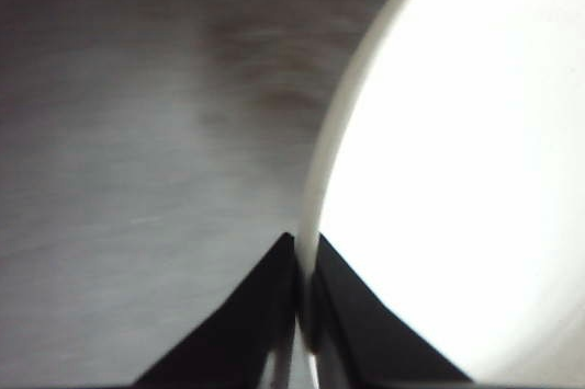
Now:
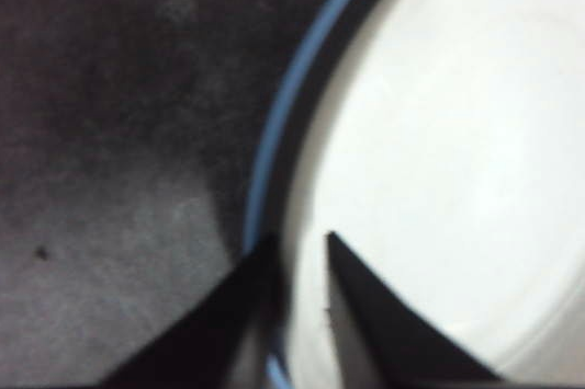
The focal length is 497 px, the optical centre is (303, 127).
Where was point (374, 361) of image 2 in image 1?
on the gripper
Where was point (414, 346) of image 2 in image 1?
on the gripper
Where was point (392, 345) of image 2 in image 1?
on the gripper
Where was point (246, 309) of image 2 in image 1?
on the gripper
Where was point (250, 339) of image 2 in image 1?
on the gripper
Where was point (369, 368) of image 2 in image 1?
on the gripper
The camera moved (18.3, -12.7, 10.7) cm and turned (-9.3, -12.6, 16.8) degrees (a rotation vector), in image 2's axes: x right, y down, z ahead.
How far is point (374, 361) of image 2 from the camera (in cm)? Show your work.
Match in image 1: it moves with the camera, so can't triangulate
Depth ≈ 7.2 cm
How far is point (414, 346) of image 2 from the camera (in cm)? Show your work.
Match in image 1: it moves with the camera, so can't triangulate
Depth ≈ 7.4 cm
